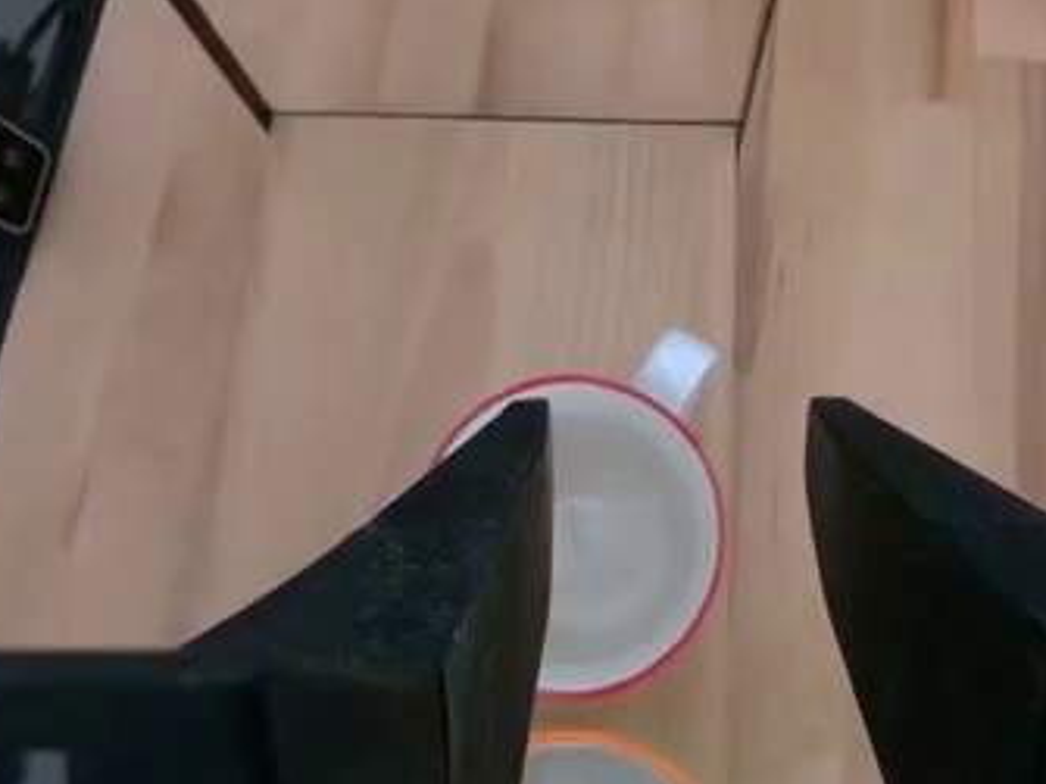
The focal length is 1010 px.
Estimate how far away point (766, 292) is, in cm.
44.4
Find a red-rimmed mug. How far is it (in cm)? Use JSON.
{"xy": [588, 535], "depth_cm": 28.2}
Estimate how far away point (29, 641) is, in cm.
41.2
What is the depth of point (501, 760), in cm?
7.7
